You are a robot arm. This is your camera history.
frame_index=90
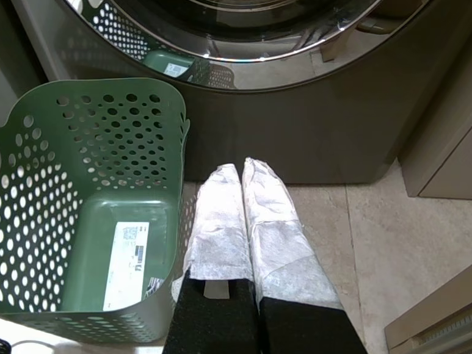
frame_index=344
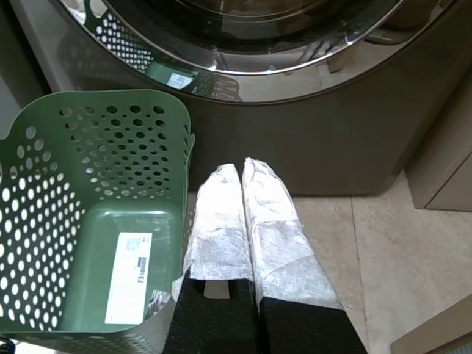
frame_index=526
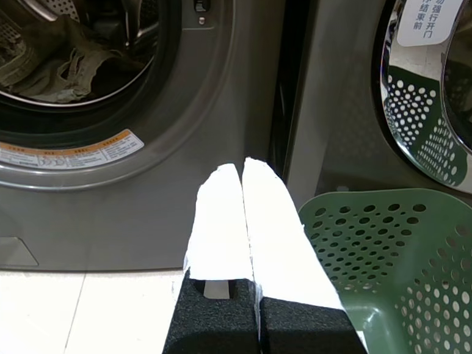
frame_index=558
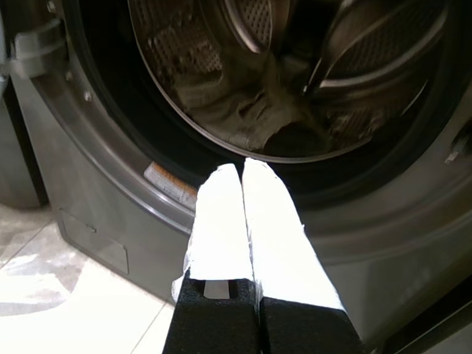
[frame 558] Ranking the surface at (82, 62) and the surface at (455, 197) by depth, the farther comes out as the surface at (82, 62).
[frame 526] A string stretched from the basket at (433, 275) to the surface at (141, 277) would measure 0.560 m.
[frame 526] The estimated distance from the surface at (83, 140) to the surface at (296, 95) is 0.331 m.
